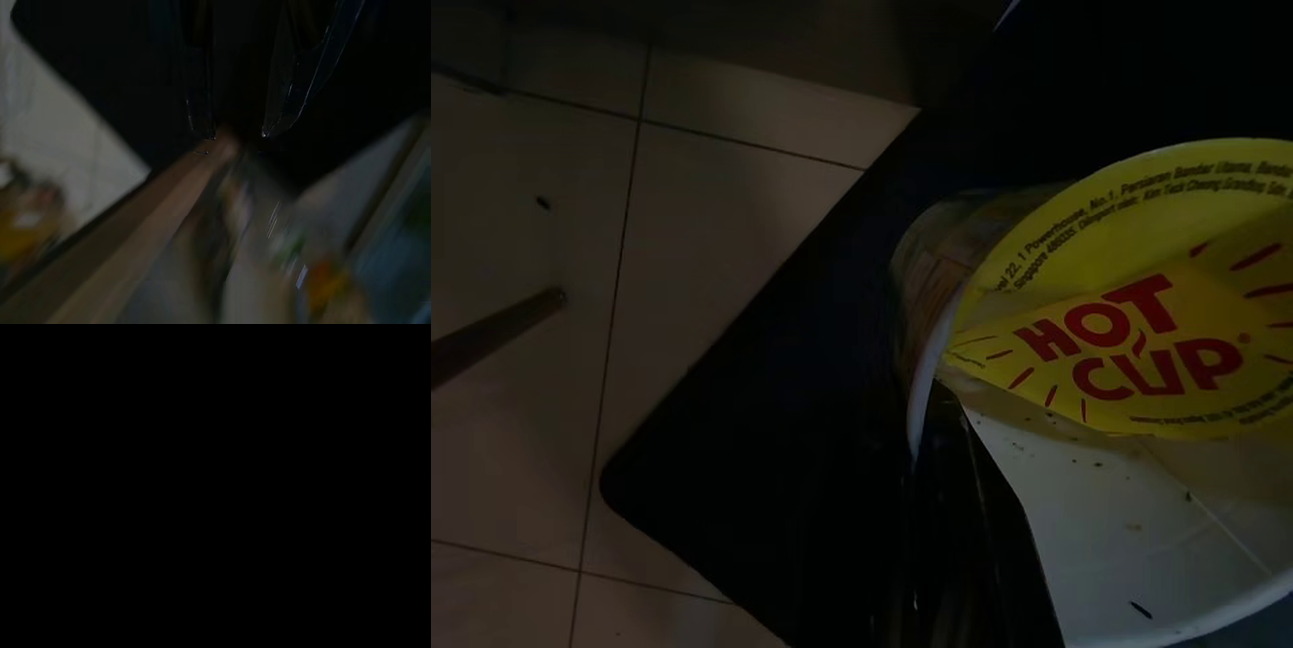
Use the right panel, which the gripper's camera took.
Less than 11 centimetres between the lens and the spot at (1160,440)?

no

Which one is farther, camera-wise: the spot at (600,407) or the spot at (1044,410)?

the spot at (600,407)

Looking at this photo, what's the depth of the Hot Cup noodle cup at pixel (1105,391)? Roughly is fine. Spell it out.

thirteen centimetres

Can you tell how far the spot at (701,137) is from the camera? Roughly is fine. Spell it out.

sixty centimetres

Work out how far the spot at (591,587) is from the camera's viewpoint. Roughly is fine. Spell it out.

eighty centimetres

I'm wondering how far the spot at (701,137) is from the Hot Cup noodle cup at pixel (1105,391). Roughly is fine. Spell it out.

fifty-seven centimetres

